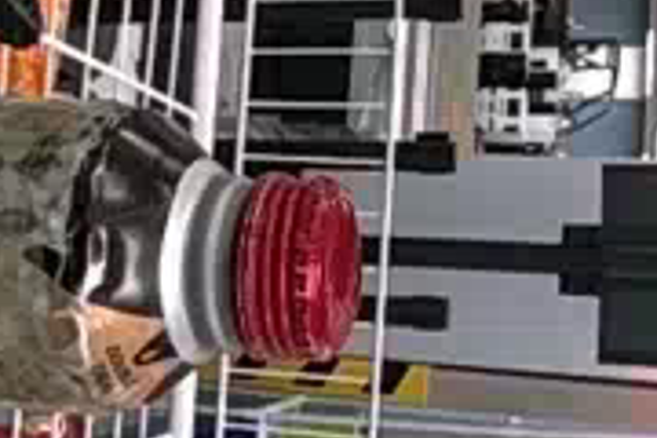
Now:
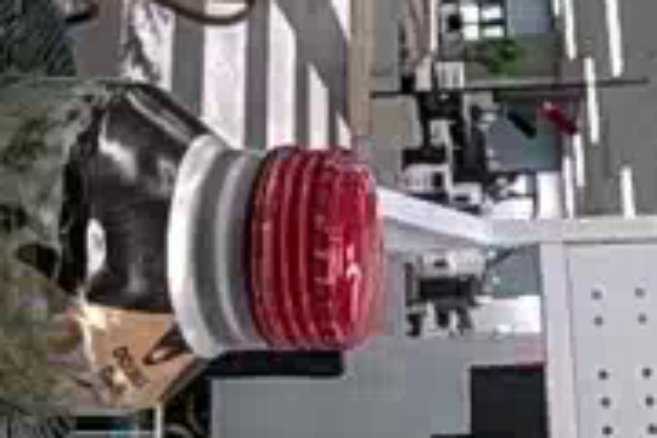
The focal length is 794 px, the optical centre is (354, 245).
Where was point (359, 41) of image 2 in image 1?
out of view
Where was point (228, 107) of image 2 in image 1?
out of view
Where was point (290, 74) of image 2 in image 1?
out of view
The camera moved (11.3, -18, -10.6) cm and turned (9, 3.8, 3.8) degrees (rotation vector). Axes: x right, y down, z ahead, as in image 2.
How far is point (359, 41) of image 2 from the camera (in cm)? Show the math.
In image 1: out of view, so can't triangulate
Depth by eye ≈ 687.9 cm
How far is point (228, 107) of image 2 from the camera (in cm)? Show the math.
In image 1: out of view, so can't triangulate
Depth by eye ≈ 374.5 cm
